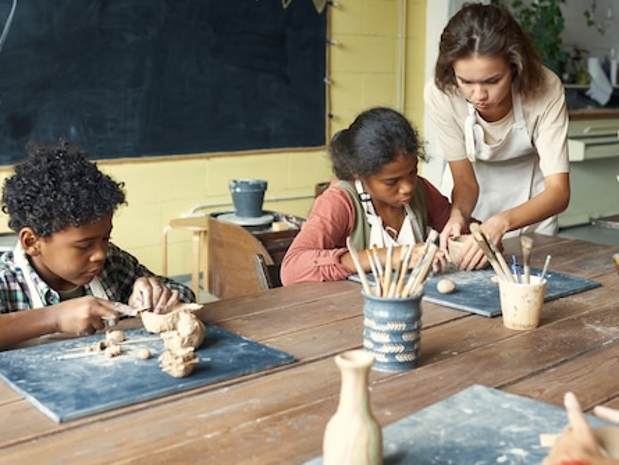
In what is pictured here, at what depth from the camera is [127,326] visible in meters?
1.86

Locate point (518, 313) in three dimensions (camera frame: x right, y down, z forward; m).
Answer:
(0.46, 0.18, 1.89)

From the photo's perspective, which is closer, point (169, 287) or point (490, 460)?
point (490, 460)

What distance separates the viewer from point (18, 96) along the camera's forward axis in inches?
175

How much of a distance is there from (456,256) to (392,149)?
1.16 feet

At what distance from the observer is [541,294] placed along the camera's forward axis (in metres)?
1.89

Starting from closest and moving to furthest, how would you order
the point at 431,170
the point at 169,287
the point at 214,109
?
the point at 169,287 → the point at 214,109 → the point at 431,170

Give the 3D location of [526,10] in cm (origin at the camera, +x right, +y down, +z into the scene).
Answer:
(180, -185, 710)

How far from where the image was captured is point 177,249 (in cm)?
521

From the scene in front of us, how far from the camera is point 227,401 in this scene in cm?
145

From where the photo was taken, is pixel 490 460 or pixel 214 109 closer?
pixel 490 460

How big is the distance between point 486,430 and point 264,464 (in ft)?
1.11

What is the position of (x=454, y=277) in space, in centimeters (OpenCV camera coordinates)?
(40, 12, 236)

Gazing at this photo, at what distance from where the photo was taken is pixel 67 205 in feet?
6.29

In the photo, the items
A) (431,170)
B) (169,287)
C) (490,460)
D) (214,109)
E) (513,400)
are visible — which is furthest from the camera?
(431,170)

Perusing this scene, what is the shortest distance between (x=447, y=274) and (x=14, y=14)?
9.80ft

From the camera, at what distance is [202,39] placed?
5.06 m

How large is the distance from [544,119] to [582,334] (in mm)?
1216

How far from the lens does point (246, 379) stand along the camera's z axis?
1.56 m

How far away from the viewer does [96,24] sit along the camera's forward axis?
4.65 m

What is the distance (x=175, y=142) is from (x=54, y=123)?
0.73 metres

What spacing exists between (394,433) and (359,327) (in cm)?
63
